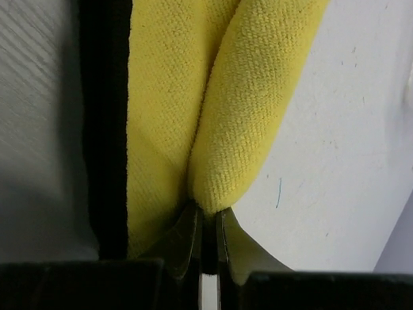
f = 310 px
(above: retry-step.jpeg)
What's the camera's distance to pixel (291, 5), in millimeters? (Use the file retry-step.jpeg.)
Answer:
128 mm
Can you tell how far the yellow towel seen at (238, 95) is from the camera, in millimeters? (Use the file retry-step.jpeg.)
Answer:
133 mm
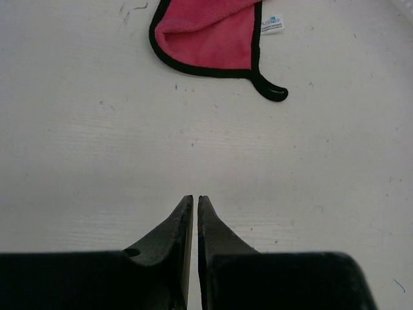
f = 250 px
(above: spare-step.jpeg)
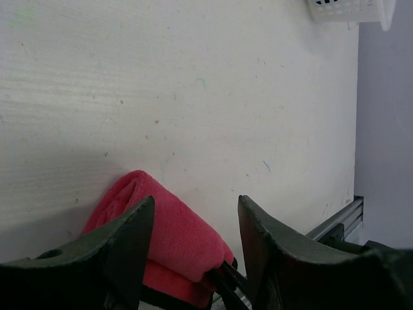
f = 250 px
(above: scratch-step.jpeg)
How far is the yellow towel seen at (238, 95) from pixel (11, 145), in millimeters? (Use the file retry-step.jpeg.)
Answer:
86 mm
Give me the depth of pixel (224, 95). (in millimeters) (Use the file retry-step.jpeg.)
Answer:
135 mm
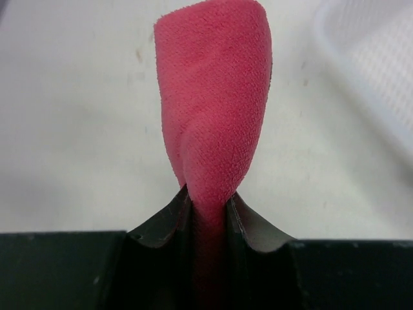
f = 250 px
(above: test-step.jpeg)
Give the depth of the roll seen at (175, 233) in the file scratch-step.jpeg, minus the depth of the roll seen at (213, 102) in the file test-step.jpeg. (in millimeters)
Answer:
67 mm
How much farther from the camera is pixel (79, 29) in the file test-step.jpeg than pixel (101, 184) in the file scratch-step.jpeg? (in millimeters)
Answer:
245 mm
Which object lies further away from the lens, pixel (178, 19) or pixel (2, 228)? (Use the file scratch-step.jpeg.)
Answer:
Pixel (178, 19)
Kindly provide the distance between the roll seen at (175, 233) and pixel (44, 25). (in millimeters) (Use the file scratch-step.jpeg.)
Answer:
156 mm
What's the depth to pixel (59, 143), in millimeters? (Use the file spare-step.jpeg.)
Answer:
245 mm
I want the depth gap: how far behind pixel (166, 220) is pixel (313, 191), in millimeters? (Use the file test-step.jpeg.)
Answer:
250 mm
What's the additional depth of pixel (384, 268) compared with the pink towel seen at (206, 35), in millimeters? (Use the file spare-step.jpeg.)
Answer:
43 mm
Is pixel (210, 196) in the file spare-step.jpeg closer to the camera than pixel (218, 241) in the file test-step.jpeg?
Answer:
No
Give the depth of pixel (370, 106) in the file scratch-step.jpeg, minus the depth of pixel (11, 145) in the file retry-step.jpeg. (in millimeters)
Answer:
563 mm
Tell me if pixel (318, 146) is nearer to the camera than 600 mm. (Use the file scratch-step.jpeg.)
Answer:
Yes
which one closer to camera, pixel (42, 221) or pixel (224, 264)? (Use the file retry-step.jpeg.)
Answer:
Pixel (224, 264)
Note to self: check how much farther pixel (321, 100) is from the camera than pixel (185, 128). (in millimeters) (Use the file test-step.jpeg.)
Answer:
228 mm
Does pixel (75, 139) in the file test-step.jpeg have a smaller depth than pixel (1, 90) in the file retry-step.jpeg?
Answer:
No
